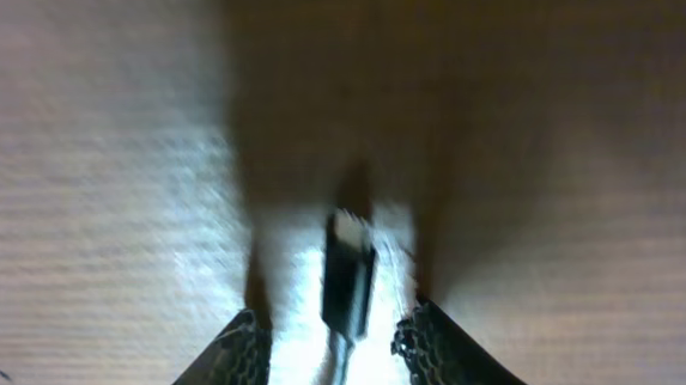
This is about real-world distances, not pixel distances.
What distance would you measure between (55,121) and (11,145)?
0.012 metres

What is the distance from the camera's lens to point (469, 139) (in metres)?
0.073

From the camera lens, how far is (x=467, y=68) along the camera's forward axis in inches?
2.65

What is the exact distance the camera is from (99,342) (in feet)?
0.329

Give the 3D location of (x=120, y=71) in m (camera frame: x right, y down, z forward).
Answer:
(-0.040, -0.022, 0.068)

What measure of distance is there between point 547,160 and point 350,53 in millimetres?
42

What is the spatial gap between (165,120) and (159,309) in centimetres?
5.0

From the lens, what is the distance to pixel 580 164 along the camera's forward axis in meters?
0.075

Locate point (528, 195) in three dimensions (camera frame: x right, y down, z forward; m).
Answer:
(0.037, 0.001, 0.078)

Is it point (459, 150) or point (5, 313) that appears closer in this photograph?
point (459, 150)

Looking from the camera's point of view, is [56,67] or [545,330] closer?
[56,67]

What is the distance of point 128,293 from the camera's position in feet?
0.302

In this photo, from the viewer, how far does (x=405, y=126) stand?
72 millimetres

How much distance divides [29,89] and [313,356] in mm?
86

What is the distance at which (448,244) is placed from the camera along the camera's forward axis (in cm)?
8.4

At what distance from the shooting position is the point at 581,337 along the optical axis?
3.77 inches

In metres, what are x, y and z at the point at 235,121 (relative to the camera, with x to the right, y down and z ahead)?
(-0.020, -0.013, 0.072)

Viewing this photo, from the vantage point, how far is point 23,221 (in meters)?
0.083

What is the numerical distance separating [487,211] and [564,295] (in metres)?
0.030
